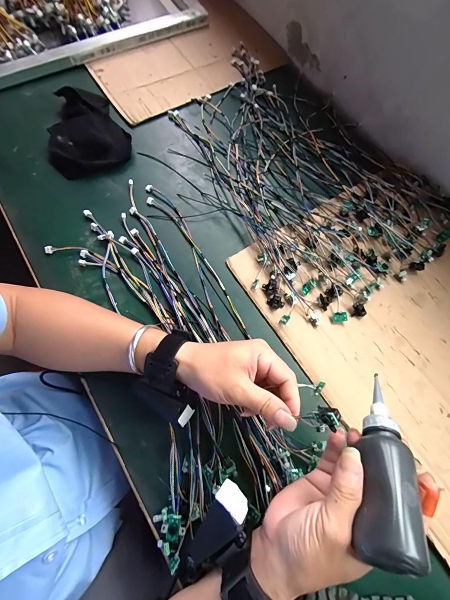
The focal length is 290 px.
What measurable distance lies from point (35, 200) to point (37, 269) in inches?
5.01

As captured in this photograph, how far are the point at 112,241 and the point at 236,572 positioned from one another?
1.321 feet

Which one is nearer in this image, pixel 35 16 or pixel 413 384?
pixel 413 384

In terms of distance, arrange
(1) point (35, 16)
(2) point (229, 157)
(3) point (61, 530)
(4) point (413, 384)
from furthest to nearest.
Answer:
1. (1) point (35, 16)
2. (2) point (229, 157)
3. (4) point (413, 384)
4. (3) point (61, 530)

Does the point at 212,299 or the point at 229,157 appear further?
the point at 229,157

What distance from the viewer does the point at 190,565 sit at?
294 millimetres

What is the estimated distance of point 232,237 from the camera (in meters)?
0.45

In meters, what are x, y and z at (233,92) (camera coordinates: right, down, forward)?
(0.016, -0.405, 0.563)

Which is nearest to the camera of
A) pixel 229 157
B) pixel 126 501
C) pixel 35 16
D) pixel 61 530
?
pixel 61 530

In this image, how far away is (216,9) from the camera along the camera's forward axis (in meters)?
0.61

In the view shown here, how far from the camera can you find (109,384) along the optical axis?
35.9 centimetres

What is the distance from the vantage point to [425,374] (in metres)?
0.38

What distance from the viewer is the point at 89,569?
349 mm

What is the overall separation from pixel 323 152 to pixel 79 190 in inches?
16.20

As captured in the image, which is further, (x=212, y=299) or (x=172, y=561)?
(x=212, y=299)

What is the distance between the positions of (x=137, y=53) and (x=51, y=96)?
203mm

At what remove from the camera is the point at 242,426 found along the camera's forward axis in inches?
13.24

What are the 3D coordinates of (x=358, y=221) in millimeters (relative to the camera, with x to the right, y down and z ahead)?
(210, -123, 452)

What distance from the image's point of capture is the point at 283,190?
46.9cm

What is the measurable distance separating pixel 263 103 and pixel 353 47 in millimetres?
168

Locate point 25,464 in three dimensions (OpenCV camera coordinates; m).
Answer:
(-0.185, 0.152, 0.268)

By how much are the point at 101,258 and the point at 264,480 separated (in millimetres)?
356

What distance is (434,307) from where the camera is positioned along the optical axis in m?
0.41
